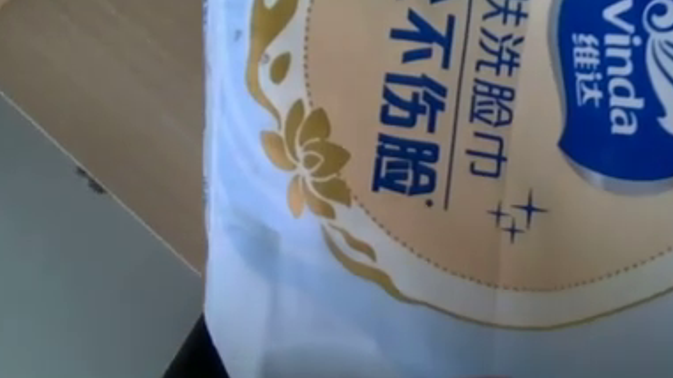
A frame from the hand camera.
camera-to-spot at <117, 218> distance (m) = 1.3
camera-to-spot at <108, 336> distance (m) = 1.2
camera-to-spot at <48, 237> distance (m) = 1.3
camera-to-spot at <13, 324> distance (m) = 1.3
